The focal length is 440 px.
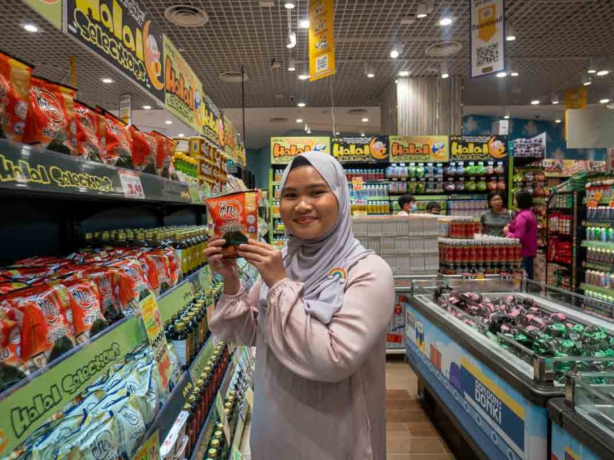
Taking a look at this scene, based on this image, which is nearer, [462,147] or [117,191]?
[117,191]

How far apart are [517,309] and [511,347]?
73 cm

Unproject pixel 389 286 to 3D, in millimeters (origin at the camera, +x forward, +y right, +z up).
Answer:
(1301, 244, -167)

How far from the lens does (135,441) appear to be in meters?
1.06

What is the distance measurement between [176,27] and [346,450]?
712cm

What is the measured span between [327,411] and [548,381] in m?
1.05

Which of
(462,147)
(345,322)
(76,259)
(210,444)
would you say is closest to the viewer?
(345,322)

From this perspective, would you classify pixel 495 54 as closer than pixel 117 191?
No

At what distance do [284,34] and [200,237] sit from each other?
18.6ft

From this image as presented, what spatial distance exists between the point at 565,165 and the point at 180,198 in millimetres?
13576

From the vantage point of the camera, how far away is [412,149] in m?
9.07

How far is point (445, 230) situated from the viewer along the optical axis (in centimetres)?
550

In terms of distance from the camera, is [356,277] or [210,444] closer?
[356,277]

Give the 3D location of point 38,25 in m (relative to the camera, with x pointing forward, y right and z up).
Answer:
(6.50, -4.05, 3.08)

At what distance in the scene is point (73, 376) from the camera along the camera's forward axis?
0.94 m

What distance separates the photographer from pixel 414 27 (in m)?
7.06

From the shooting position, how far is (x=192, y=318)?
2.03m

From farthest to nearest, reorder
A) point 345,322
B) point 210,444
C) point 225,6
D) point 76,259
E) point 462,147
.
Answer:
point 462,147
point 225,6
point 210,444
point 76,259
point 345,322

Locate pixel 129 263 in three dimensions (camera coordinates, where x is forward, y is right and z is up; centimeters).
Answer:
(146, -60, -11)

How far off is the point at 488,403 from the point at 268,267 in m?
1.64

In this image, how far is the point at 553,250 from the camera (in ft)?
23.7

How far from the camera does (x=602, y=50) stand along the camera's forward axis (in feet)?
27.9

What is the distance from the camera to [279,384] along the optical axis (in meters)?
1.34
